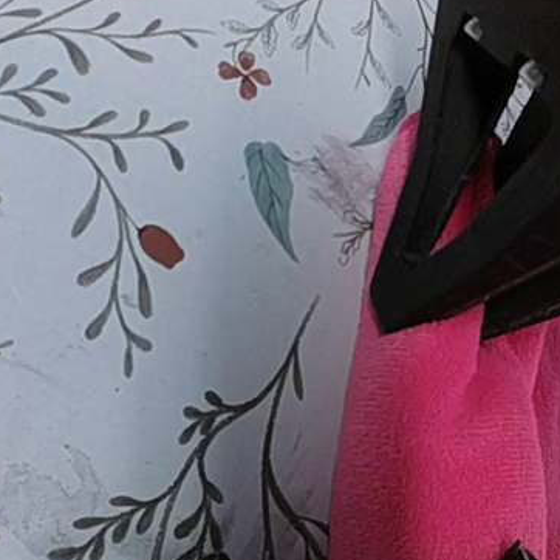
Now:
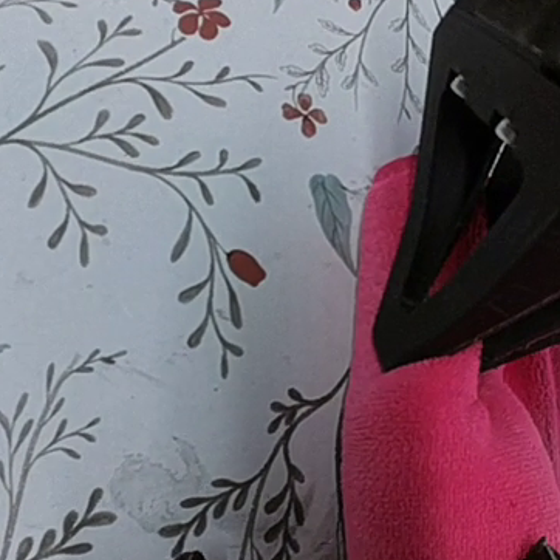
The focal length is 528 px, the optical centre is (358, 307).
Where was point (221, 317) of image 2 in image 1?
[128, 304]
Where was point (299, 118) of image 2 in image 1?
[238, 78]
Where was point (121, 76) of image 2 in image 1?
[36, 27]
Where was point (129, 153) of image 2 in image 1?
[34, 112]
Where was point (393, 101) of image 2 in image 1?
[351, 65]
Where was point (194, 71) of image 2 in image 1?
[119, 24]
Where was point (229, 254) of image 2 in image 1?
[141, 230]
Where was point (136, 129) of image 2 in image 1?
[46, 85]
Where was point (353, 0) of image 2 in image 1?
out of view
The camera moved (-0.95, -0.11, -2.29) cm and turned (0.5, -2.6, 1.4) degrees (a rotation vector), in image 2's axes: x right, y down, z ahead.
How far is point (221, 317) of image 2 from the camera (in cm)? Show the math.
Same point in image 1: (128, 304)
Lens distortion: too large to triangulate
Depth by eye ≈ 12.7 cm
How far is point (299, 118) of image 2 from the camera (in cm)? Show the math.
Same point in image 1: (238, 78)
Lens distortion: too large to triangulate
Depth by eye ≈ 15.2 cm
